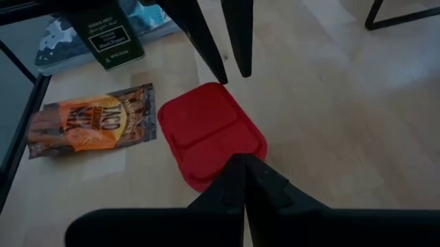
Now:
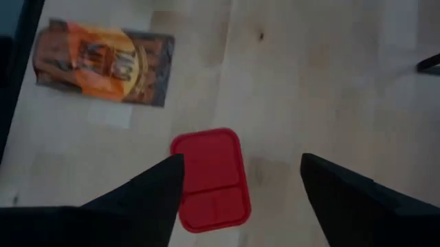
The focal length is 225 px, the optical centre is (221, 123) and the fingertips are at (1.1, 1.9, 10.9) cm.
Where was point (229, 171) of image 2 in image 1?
[225, 112]
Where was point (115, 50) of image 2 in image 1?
[103, 108]
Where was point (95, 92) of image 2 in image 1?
[87, 145]
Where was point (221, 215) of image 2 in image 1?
[231, 153]
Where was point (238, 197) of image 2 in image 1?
[245, 130]
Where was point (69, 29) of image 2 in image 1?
[60, 106]
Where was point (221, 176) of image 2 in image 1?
[217, 118]
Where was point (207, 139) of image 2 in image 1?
[193, 96]
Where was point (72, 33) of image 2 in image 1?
[63, 107]
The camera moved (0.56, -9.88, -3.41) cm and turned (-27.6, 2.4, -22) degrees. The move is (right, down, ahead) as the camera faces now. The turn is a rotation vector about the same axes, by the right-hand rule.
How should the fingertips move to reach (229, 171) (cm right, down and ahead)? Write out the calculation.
Match in image 1: (225, 112)
Lens distortion: small
With the camera's turn undone = (225, 112) rotated by (27.6, -2.4, 22) degrees = (243, -5)
Parallax in y = -5 − 171 = -176 px
Pixels from centre = -5 − 123 = -128 px
Depth = (focal length × move down − pixels from centre × move ahead) ÷ parallax = (225 × (-9.88) − (-128) × (-3.41)) ÷ (-176) = (-2223 − 436.48) ÷ (-176) = -2659.48 ÷ (-176) = 15.1 cm
Right of the camera = (x − centre x) × depth ÷ focal length = (229 − 221) × 15.1 ÷ 225 = 0.5 cm
Down from the camera = (y − centre y) × depth ÷ focal length = (171 − 123) × 15.1 ÷ 225 = 3.2 cm
Offset = (right, down, depth) − fingertips = (0.5, 3.2, 15.1) − (1.1, 1.9, 10.9) = (-0.6, 1.3, 4.2) cm
Between the fingers? no
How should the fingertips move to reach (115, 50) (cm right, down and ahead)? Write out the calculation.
Match in image 1: (103, 108)
Lens distortion: small
With the camera's turn undone = (103, 108) rotated by (27.6, -2.4, 22) degrees = (104, -76)
Parallax in y = -76 − 50 = -126 px
Pixels from centre = -76 − 123 = -199 px
Depth = (focal length × move down − pixels from centre × move ahead) ÷ parallax = (225 × (-9.88) − (-199) × (-3.41)) ÷ (-126) = (-2223 − 678.59) ÷ (-126) = -2901.59 ÷ (-126) = 23.0 cm
Right of the camera ≈ -10.9 cm
Down from the camera ≈ -7.6 cm
Offset = (right, down, depth) − fingertips = (-10.9, -7.6, 23.0) − (1.1, 1.9, 10.9) = (-12.0, -9.5, 12.1) cm
Between the fingers? no
